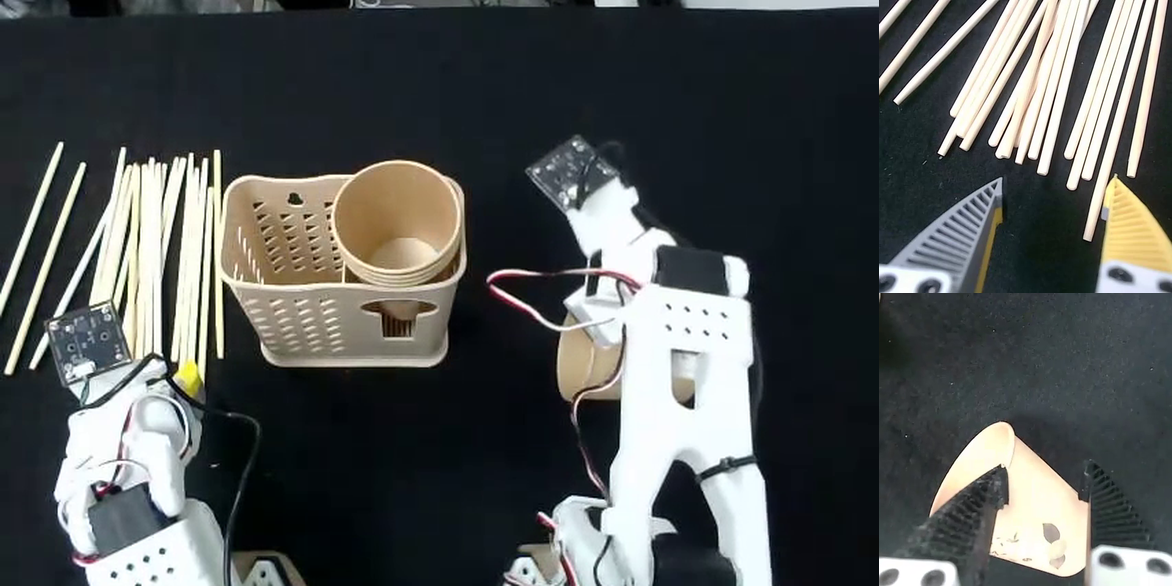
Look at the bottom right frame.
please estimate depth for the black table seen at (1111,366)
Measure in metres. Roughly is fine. 0.19
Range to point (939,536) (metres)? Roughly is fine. 0.09
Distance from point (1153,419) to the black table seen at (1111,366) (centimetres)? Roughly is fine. 5
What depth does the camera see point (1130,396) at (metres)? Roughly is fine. 0.20
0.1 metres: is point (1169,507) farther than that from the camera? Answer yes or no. Yes.
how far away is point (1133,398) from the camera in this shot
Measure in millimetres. 202
